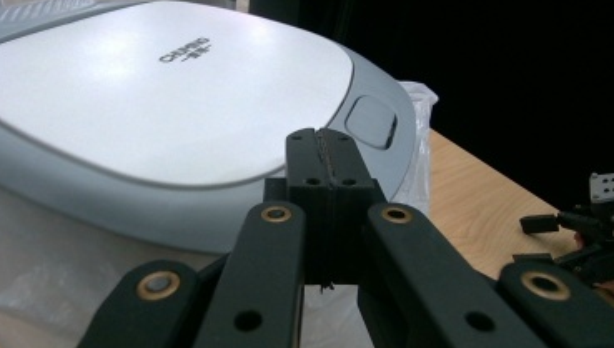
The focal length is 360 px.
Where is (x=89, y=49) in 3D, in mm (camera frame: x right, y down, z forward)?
(-100, -57, 160)

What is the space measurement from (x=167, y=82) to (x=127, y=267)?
78 mm

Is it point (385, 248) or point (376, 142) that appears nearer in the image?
point (385, 248)

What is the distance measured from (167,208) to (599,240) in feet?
1.590

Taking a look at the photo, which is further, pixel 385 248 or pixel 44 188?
pixel 44 188

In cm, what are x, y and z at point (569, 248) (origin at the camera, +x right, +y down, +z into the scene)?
(35.3, 10.1, 49.9)

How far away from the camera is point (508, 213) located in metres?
0.534

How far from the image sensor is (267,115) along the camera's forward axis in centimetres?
14.5

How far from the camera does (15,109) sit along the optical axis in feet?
0.391

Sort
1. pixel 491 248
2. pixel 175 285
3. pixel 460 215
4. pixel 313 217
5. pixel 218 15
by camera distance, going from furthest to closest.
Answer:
pixel 460 215, pixel 491 248, pixel 218 15, pixel 313 217, pixel 175 285

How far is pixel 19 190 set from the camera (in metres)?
0.104

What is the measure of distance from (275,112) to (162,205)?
0.064 m

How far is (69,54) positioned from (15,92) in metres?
0.036

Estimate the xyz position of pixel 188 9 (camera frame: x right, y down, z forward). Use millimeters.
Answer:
(-74, -104, 221)

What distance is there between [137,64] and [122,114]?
1.61 inches

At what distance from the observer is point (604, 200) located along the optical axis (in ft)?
1.270

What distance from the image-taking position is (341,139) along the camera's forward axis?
4.54 inches

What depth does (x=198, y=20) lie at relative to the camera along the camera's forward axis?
0.209 m

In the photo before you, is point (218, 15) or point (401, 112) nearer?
point (401, 112)

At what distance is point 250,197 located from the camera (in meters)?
0.111

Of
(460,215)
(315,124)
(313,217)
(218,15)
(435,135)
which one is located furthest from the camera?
(435,135)

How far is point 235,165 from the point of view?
0.392ft

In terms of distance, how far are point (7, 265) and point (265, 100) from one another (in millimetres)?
114
